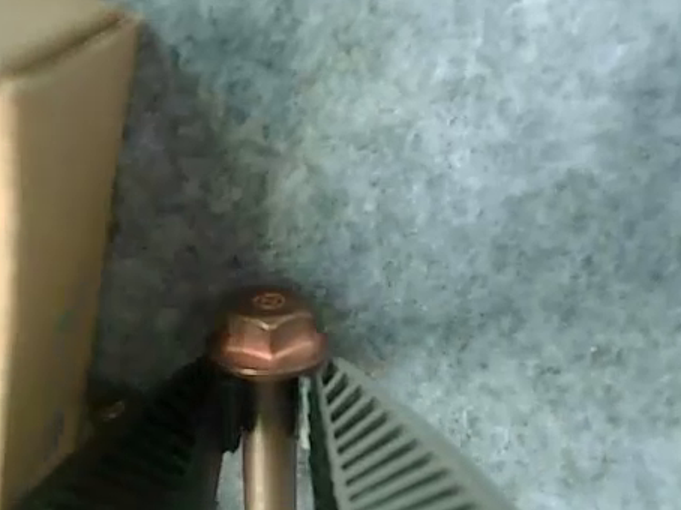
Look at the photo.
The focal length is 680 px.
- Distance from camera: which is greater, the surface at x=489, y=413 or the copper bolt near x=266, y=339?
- The surface at x=489, y=413.
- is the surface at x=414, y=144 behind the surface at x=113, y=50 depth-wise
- Yes.
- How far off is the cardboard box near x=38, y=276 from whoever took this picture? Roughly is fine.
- Around 73 millimetres.
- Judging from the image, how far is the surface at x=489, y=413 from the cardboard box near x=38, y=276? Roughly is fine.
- Around 95 millimetres.
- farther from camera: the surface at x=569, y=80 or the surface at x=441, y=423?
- The surface at x=441, y=423.
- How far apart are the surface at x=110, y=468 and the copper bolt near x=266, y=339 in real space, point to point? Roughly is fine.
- Around 30 millimetres.
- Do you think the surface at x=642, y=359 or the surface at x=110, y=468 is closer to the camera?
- The surface at x=110, y=468.
